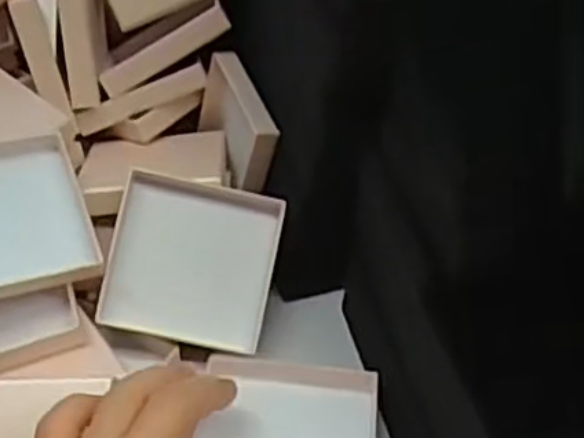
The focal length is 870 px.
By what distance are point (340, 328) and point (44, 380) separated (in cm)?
14.3

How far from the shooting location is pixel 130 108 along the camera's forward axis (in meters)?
0.467

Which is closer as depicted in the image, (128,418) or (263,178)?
(128,418)

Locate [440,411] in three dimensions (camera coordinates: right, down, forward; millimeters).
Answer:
(57, 74, 335)

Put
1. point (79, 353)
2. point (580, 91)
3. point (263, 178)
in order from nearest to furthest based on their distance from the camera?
1. point (580, 91)
2. point (79, 353)
3. point (263, 178)

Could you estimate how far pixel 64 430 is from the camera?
317 mm

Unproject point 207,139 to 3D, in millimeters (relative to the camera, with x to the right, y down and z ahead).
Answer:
(-47, -44, 485)

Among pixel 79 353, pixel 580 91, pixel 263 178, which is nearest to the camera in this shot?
pixel 580 91

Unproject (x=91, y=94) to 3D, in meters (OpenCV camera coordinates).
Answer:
(-0.106, -0.066, 0.457)

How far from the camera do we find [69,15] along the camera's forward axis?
0.443m

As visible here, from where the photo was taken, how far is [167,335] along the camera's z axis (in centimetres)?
40.8

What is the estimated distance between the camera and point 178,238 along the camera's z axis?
1.355 feet

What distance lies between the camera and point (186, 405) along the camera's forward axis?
12.62 inches

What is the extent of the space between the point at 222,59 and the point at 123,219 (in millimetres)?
111

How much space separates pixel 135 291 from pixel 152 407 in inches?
3.92

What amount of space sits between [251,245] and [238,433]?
0.092 meters

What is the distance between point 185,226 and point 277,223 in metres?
0.044

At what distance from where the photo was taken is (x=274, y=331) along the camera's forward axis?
16.72 inches

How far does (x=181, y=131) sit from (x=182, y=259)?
4.25 inches

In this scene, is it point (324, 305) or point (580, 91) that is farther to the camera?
point (324, 305)

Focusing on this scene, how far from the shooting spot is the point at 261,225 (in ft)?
1.369

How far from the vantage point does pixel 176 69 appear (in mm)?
465

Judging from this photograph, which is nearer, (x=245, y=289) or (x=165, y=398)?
(x=165, y=398)
